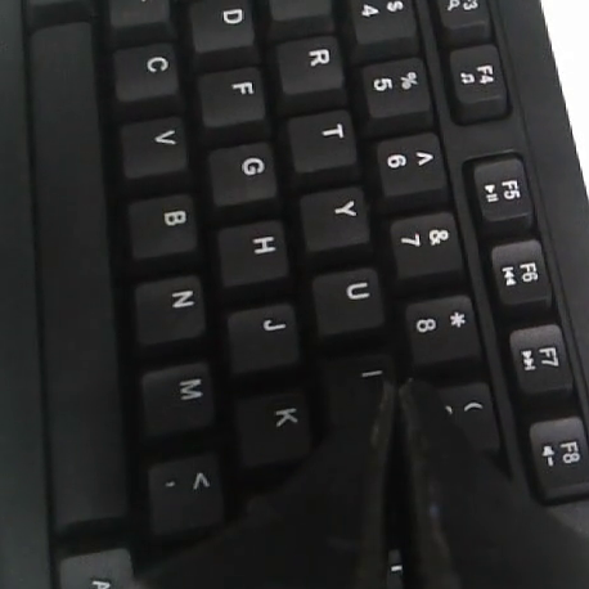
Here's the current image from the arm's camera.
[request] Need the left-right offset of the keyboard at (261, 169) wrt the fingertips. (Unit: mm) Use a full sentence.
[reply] The left-right offset of the keyboard at (261, 169) with respect to the end effector is 30 millimeters left.
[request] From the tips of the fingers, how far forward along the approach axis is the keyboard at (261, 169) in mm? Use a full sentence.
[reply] For the fingertips to be even with the keyboard at (261, 169), the arm must advance 44 millimeters.
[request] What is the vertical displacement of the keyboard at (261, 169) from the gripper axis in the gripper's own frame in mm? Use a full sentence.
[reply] In the eye-in-hand camera, the up/down gap between the gripper's aim and the keyboard at (261, 169) is 48 millimeters up.
